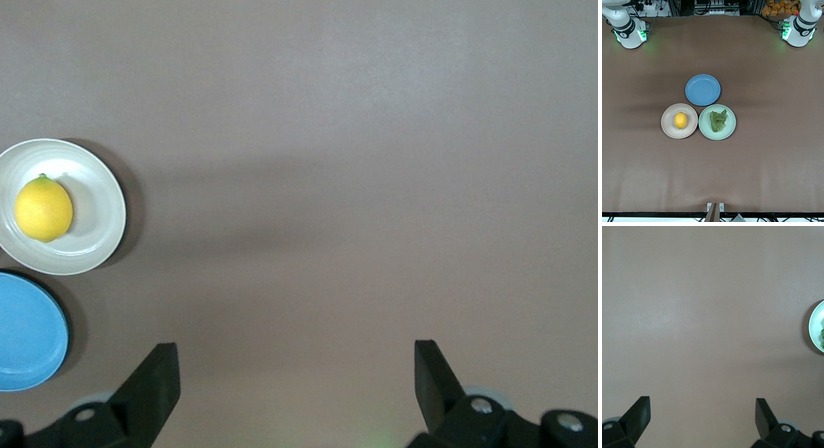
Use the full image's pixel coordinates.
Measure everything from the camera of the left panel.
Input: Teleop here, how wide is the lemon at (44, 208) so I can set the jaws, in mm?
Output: 78
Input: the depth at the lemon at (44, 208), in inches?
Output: 20.5
